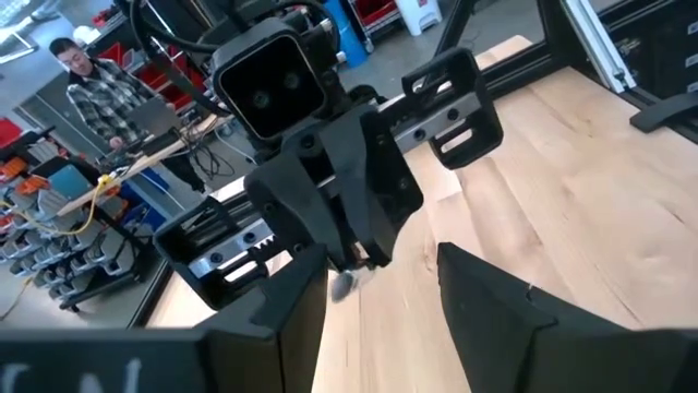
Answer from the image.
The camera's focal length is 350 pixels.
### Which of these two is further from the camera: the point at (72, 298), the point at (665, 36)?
the point at (72, 298)

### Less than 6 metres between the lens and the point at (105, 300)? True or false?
true

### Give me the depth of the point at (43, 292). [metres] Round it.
roughly 3.7 metres

